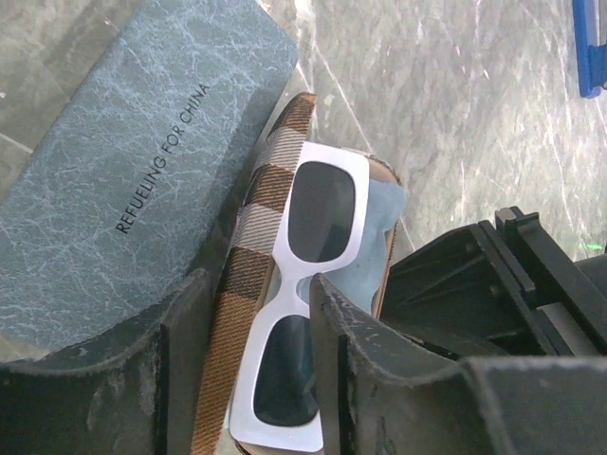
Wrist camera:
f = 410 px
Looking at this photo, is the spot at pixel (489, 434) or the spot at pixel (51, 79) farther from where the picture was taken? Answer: spot at pixel (51, 79)
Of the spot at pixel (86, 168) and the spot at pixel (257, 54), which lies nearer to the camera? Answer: spot at pixel (86, 168)
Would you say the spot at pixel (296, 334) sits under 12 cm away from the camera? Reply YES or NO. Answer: NO
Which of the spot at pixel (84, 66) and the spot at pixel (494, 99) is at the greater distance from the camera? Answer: spot at pixel (494, 99)
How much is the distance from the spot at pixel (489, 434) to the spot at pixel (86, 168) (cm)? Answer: 13.9
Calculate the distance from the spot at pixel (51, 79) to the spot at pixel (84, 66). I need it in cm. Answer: 1.4
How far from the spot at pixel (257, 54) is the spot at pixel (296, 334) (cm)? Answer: 12.4
